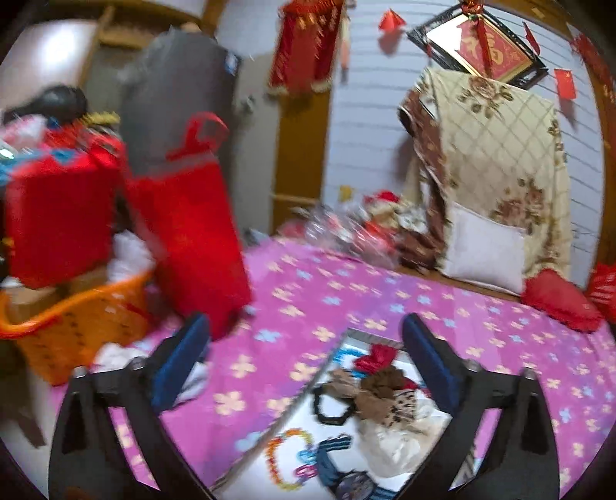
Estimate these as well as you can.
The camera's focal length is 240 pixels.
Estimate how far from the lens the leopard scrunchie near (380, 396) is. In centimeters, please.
Around 22.5 cm.
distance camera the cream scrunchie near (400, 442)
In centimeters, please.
It's about 17.3 cm away.
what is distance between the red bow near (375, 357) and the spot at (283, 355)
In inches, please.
My estimate is 5.7 in.
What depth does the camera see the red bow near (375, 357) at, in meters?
Roughly 0.326 m.
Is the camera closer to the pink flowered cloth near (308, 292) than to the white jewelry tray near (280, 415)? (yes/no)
no
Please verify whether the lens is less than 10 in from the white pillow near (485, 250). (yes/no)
no
